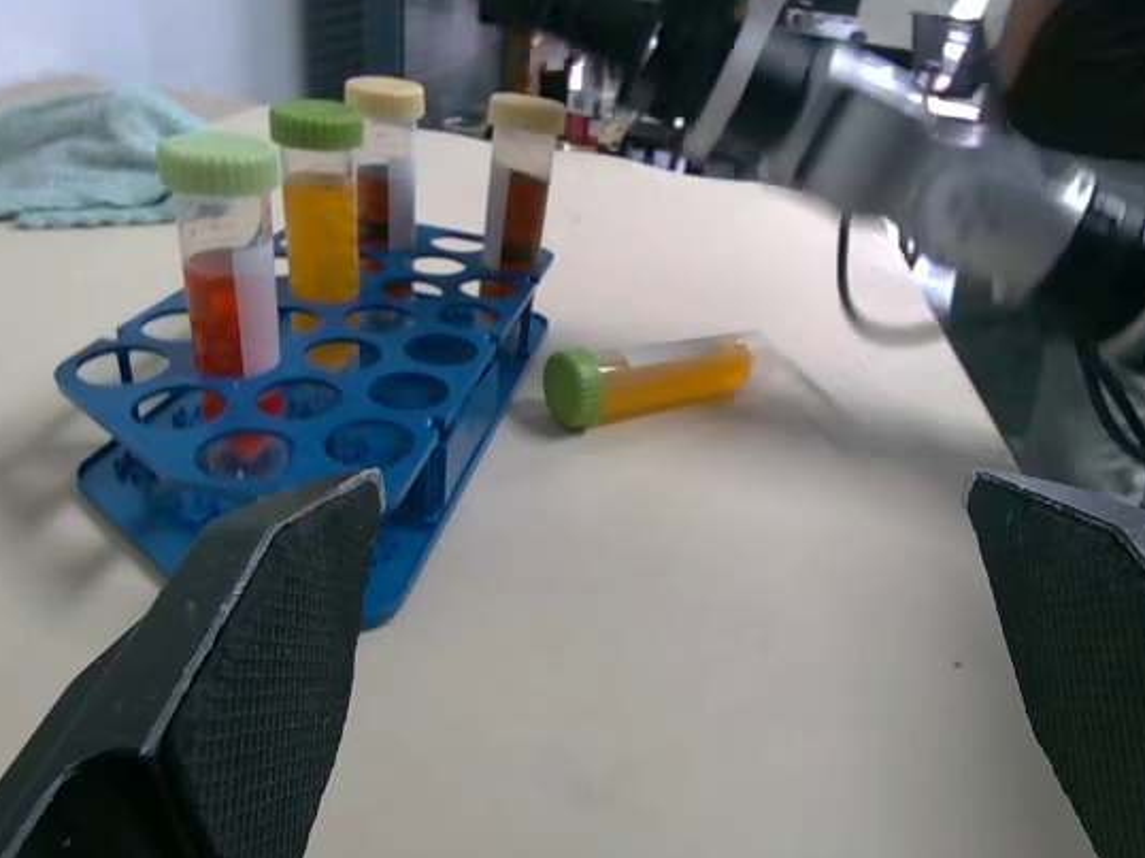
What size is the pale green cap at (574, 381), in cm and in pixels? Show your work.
Actual span ≈ 3.3 cm
Edge pixels: (574, 350), (574, 429)
Apparent span = 429 - 350 = 79 px
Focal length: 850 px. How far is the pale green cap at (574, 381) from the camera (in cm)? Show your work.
Distance from the camera = focal length × actual span / apparent span = 850 × 3.3 / 79 = 35.5 cm
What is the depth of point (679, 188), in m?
0.77
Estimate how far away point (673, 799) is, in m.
0.21
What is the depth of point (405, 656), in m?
0.24
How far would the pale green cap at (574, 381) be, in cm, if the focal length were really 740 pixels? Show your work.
Distance from the camera = focal length × actual span / apparent span = 740 × 3.3 / 79 = 30.9 cm
